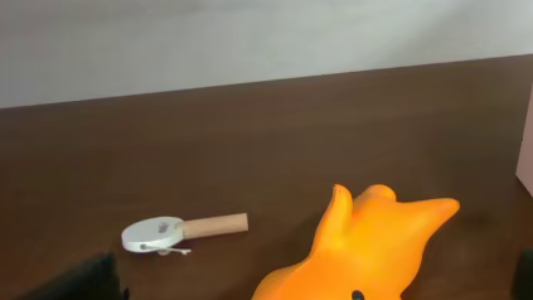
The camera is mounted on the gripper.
### Lining up with the orange toy — what's the left/right and up/down move for the gripper? (in inches)
right 0.1 inches, down 4.0 inches

### Going 1.4 inches along the direction the fingers point: short of the orange toy still? (yes/no)
yes

